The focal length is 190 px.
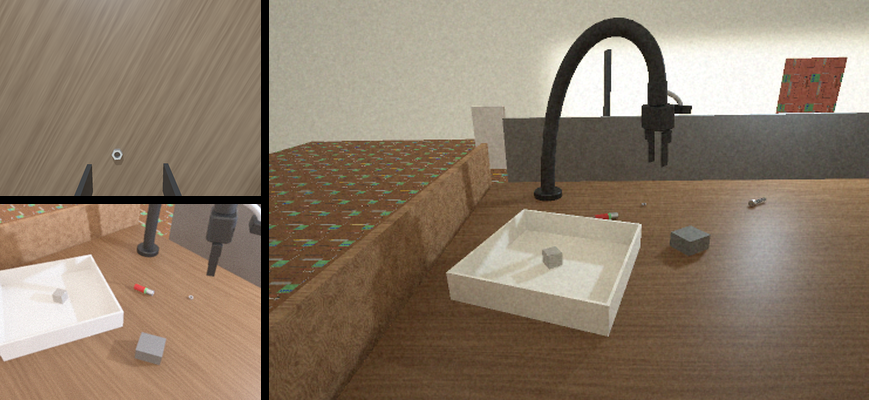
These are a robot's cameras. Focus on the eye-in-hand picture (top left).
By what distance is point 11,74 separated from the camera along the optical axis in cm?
25.3

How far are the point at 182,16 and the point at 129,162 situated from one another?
21.1cm

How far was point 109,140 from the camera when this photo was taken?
261mm

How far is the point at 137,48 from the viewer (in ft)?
0.83

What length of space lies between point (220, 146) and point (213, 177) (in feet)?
0.15

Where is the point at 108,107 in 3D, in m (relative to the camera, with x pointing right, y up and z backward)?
(-0.030, -0.013, -0.258)

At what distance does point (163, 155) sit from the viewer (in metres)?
0.26

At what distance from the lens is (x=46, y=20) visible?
9.80 inches

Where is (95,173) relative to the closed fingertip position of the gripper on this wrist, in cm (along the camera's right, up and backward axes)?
(-4.6, -5.0, -12.9)

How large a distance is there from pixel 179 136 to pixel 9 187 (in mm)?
247

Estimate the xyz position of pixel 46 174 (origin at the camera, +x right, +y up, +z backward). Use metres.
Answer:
(-0.117, -0.107, -0.263)

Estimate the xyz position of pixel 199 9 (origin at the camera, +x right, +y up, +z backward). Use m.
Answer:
(0.092, 0.117, -0.251)

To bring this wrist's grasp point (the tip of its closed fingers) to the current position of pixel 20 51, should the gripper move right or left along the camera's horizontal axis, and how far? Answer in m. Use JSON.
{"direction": "left", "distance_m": 0.144}

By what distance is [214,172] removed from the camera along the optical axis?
266 millimetres

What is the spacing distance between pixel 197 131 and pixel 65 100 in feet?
0.61

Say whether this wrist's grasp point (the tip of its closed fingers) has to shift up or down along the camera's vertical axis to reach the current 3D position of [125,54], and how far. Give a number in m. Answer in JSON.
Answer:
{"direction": "up", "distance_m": 0.114}

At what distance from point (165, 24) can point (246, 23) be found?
0.357 ft

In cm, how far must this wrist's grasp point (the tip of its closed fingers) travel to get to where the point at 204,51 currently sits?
19.8

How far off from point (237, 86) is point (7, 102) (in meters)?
0.31

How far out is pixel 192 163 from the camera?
0.869ft

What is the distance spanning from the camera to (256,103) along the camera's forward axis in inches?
10.26

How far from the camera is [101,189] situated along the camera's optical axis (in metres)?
0.27
